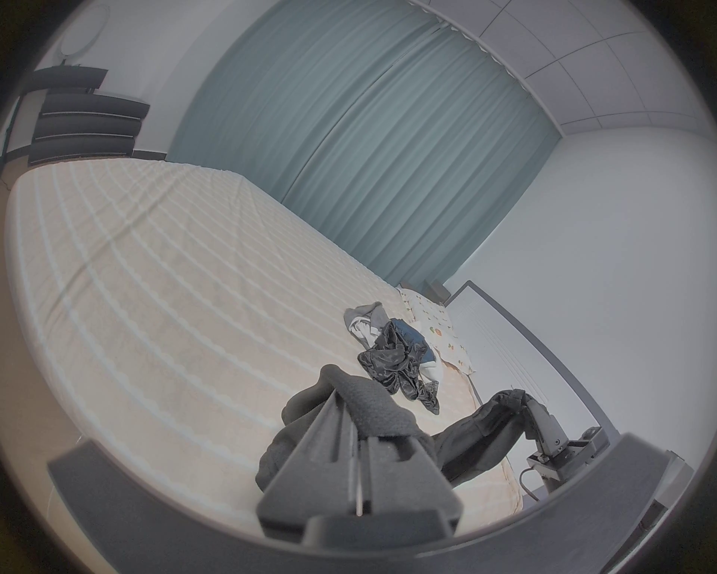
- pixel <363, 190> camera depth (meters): 1.542
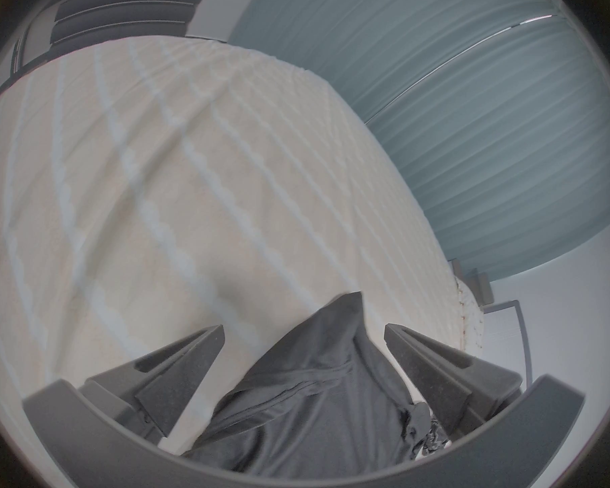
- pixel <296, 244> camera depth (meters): 0.212
